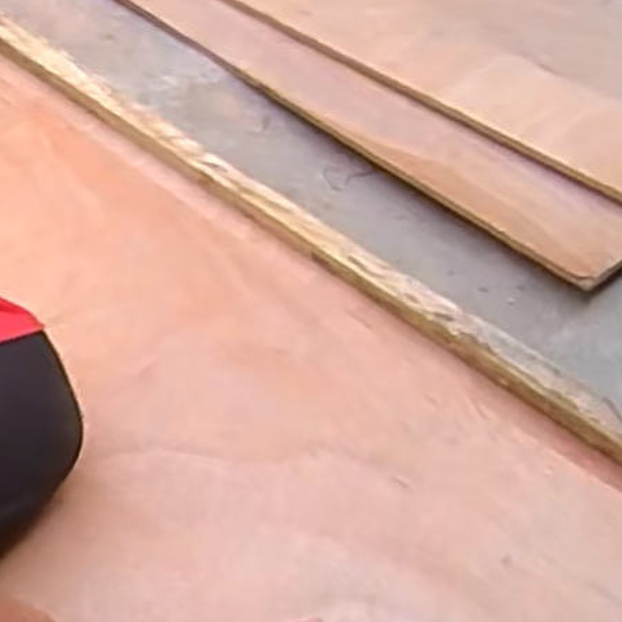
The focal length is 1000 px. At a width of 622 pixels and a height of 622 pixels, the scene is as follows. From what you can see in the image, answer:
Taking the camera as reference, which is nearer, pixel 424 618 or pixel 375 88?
pixel 424 618

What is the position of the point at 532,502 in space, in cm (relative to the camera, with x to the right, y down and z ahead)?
(12.4, 10.8, 56.5)

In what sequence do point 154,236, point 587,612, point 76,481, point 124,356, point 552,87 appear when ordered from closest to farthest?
point 587,612, point 76,481, point 124,356, point 154,236, point 552,87

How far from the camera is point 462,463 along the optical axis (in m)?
0.586

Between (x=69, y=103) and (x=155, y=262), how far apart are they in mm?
198

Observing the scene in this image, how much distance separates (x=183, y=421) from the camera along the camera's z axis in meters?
0.608

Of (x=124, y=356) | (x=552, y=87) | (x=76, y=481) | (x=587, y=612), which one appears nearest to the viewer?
(x=587, y=612)

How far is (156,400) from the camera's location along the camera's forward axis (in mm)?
621

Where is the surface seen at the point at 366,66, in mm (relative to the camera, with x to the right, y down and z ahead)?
(46, -206, 848)

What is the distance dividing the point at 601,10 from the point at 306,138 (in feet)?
1.029

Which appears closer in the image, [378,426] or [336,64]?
[378,426]

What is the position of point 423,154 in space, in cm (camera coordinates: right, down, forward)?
(8.8, -12.3, 78.9)

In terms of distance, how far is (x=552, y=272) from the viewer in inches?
27.83

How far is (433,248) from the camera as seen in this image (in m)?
0.747

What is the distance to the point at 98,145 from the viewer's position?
0.783 metres

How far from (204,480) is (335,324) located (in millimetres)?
148

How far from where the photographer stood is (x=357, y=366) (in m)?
0.641

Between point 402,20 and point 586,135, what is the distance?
0.222 m

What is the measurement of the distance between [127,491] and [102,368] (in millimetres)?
95

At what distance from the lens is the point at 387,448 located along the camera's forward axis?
1.948ft

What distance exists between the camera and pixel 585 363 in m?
0.672

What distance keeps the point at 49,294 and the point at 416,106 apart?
345 millimetres

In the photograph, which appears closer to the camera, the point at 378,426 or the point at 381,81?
the point at 378,426
